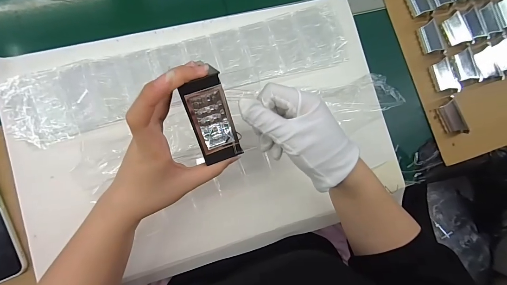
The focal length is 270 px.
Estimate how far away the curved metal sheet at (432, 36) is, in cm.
45.1
